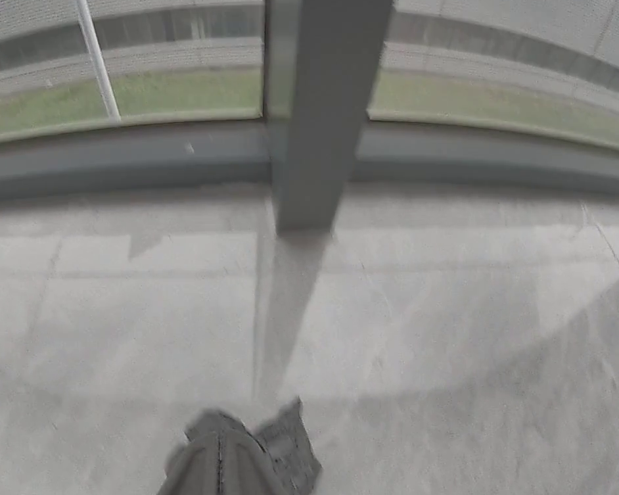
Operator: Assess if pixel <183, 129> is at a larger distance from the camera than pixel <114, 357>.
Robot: yes
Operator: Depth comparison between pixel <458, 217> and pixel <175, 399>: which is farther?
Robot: pixel <458, 217>
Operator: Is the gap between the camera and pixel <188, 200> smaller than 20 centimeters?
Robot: no
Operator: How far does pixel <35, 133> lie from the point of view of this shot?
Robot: 35.9 centimeters
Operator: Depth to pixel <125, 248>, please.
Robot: 33.8 centimeters
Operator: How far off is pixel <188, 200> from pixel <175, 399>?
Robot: 23.3 centimeters
